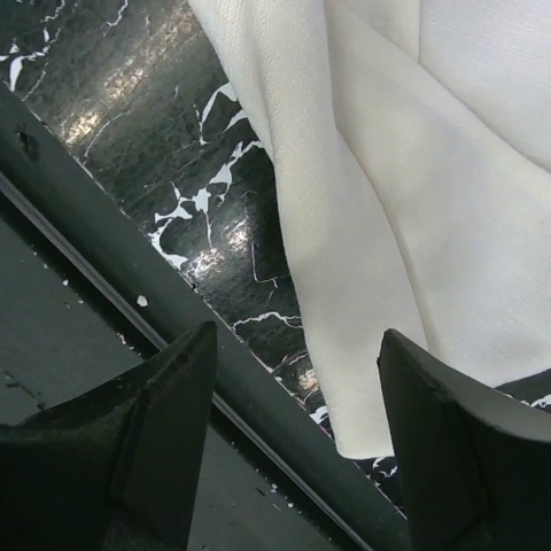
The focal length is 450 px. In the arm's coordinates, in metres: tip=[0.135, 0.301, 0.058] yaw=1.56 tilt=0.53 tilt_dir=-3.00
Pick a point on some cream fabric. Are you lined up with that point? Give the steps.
Cream fabric: pixel (463, 148)
Where the gripper would land: (298, 314)
Error right in the picture ≈ 0.058 m
Error up in the picture ≈ 0.059 m
Picture right, in the arm's axes = (cos(yaw), sin(yaw)) = (cos(1.56), sin(1.56)) = (0.011, 1.000)
Picture up, in the arm's axes = (-sin(yaw), cos(yaw)) = (-1.000, 0.011)
Move = error right * picture right + error up * picture up = 0.058 * (0.011, 1.000) + 0.059 * (-1.000, 0.011) = (-0.058, 0.059) m
New position = tip + move = (0.135, 0.301) + (-0.058, 0.059) = (0.077, 0.360) m
Distance to move = sqrt((-0.058)^2 + 0.059^2) = 0.083 m
Lined up (within 0.02 m)? 0.083 >= 0.02, so no
